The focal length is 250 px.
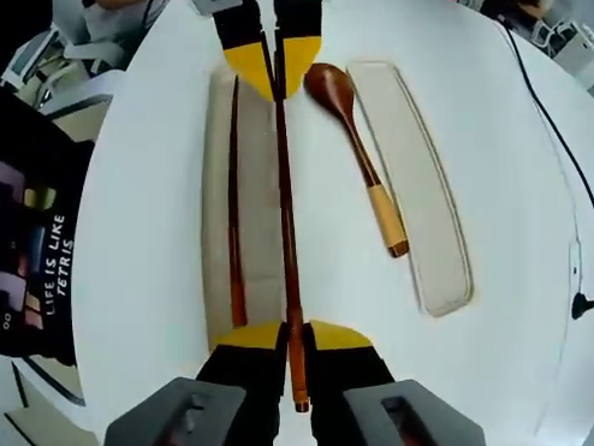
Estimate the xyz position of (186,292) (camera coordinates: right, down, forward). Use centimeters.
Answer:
(-7.9, 5.1, 16.6)

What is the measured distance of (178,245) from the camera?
0.564 feet

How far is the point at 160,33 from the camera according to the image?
215 millimetres

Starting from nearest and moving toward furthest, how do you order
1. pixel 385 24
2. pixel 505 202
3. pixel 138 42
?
1. pixel 505 202
2. pixel 385 24
3. pixel 138 42

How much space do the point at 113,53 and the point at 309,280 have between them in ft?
2.012

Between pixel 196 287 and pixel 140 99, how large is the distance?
7.49 inches

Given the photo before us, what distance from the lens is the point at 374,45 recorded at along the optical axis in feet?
0.708

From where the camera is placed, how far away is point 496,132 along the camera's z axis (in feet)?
0.666

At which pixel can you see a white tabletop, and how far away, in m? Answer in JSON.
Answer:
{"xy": [493, 147], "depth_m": 0.199}

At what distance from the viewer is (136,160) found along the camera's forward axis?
0.183 meters

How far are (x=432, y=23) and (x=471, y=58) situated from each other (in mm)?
76

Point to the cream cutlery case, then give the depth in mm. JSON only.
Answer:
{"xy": [256, 208], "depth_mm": 178}

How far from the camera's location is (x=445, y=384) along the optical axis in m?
0.157

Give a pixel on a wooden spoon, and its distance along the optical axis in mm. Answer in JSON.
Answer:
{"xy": [363, 166], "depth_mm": 185}

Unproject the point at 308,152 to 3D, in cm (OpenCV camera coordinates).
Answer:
(0.9, -5.4, 18.8)

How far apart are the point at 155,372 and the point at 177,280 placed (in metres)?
0.082

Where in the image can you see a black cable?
[553,124]

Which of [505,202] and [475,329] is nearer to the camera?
[475,329]

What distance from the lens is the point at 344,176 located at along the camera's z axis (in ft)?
0.610

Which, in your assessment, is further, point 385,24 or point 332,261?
point 385,24

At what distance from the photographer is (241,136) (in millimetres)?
188
